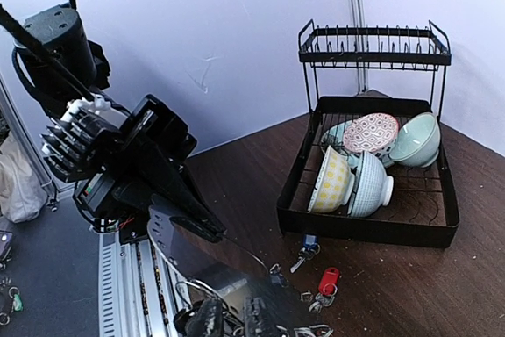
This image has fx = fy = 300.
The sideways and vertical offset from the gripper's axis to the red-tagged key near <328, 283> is 141 mm to the right and 237 mm down.
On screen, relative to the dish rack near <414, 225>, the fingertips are lower.
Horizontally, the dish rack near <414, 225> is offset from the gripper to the right.
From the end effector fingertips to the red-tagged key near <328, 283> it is 347 mm.
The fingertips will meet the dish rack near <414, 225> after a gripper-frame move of 252 mm to the right, 142 mm down and 212 mm forward.
